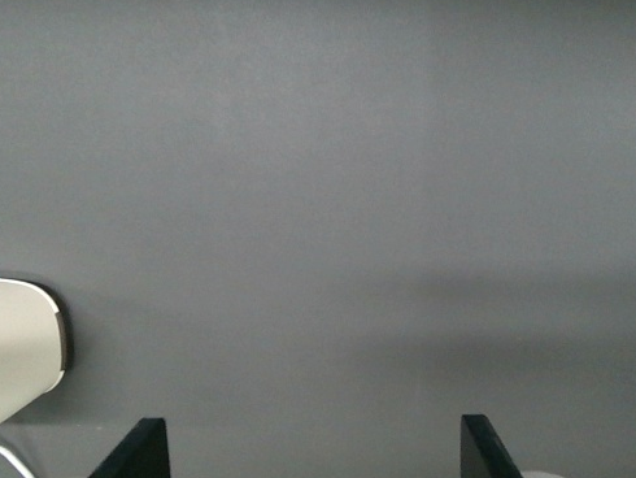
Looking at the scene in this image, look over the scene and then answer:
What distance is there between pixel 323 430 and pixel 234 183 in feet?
0.968

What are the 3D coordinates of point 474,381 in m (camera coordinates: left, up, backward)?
(-0.174, -0.158, -0.543)

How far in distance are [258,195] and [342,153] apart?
9.7 centimetres

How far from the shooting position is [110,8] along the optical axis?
519 millimetres

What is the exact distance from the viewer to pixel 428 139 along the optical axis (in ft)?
1.664

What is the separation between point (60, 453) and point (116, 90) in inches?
16.94

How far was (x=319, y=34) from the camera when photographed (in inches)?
19.76

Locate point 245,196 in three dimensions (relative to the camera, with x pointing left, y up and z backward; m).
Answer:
(0.075, 0.044, -0.535)

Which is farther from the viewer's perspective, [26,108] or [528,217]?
[26,108]

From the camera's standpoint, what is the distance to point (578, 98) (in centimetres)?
48.5

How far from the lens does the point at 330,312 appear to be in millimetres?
547

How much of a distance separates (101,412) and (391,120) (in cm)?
46.8

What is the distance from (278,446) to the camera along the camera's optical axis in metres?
0.579

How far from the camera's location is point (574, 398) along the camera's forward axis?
1.752 ft

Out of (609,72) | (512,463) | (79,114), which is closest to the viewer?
(512,463)

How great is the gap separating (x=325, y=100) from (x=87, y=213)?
0.282 m

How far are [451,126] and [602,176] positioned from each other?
163 millimetres

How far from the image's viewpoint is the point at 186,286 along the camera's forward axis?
21.99 inches

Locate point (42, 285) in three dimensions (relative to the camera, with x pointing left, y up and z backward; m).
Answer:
(0.307, -0.052, -0.575)

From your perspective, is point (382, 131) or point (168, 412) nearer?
point (382, 131)

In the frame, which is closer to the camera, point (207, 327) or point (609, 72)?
point (609, 72)

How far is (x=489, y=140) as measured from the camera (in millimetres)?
501

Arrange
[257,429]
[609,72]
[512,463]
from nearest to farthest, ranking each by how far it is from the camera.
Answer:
1. [512,463]
2. [609,72]
3. [257,429]
